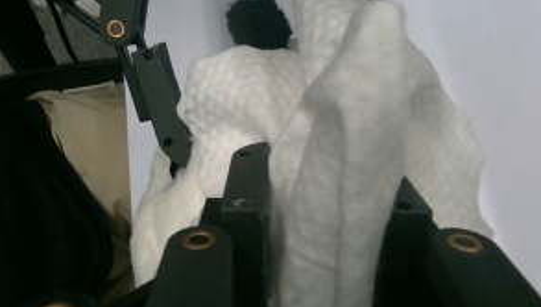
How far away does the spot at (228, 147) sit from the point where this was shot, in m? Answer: 0.097 metres
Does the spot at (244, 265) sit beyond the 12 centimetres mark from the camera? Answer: No
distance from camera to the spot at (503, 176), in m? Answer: 0.241 metres
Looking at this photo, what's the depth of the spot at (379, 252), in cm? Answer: 7.5 centimetres
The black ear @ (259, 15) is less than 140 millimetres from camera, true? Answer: No
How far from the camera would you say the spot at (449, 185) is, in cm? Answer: 10.0 centimetres
